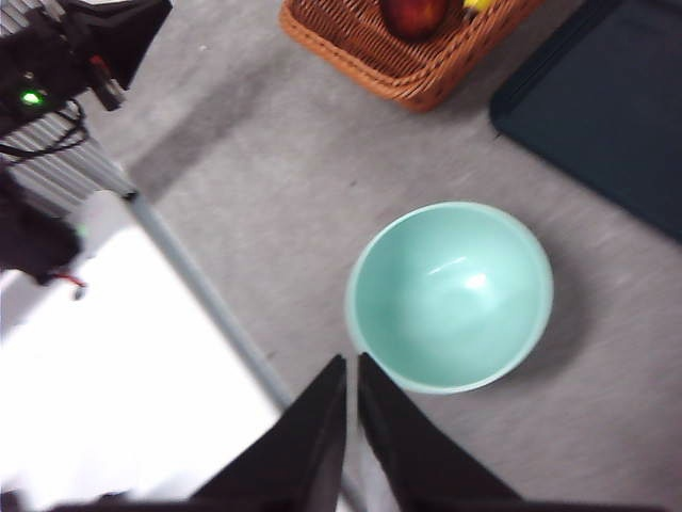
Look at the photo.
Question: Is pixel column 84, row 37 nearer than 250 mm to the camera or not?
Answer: No.

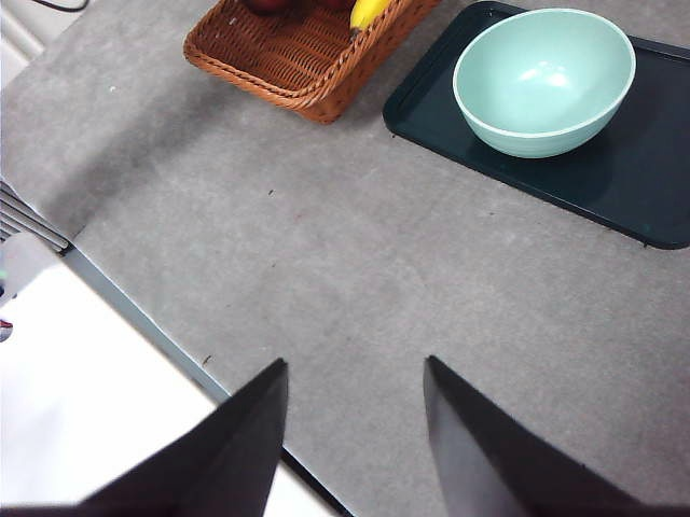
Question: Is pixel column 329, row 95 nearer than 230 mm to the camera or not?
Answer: No.

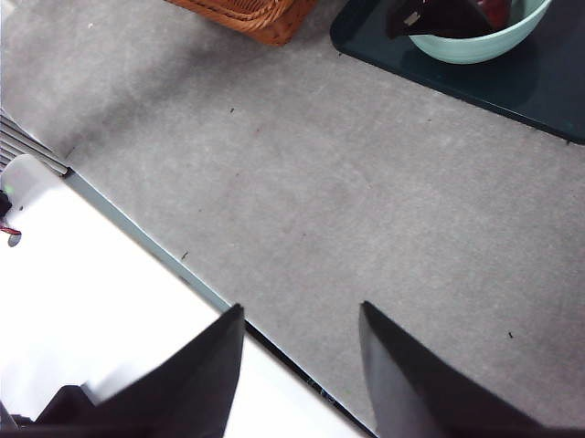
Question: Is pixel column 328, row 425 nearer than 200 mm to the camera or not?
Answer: No.

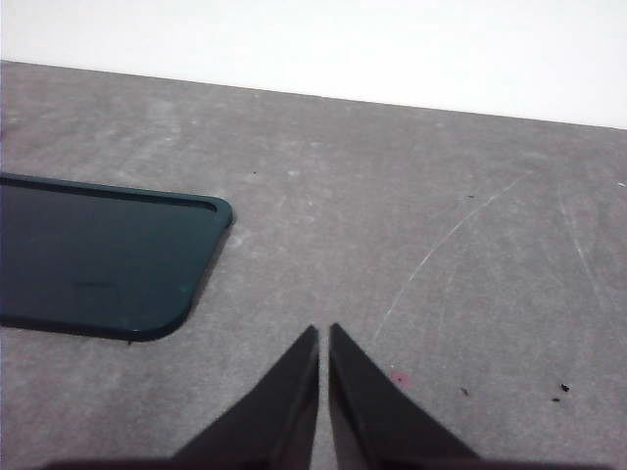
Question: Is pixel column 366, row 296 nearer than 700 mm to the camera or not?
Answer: Yes.

